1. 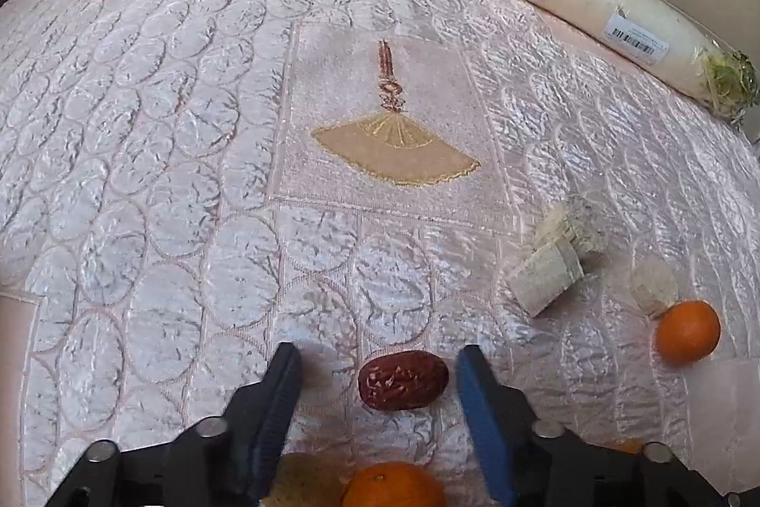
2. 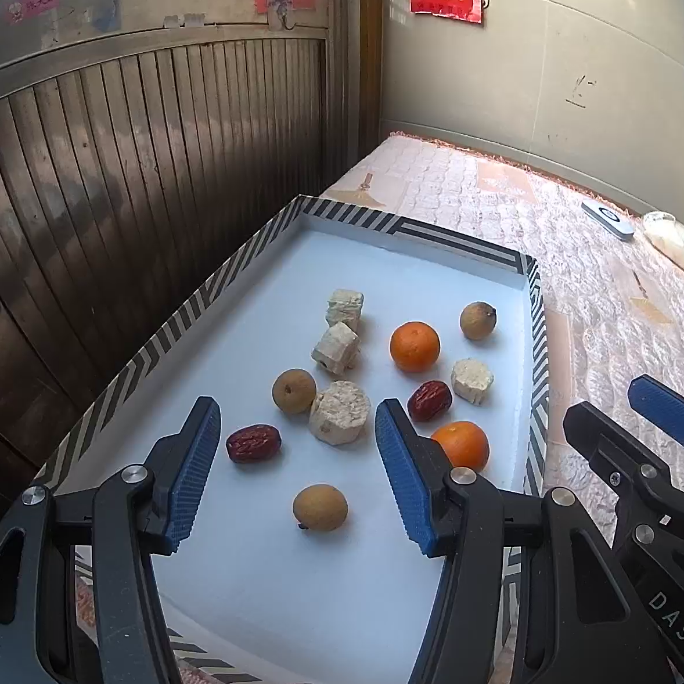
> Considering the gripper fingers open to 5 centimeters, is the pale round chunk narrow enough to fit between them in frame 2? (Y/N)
Y
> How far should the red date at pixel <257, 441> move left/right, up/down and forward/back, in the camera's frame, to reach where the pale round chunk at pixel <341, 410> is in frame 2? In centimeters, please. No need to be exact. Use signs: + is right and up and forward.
+4, +1, +1
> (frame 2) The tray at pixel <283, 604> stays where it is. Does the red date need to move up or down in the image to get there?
down
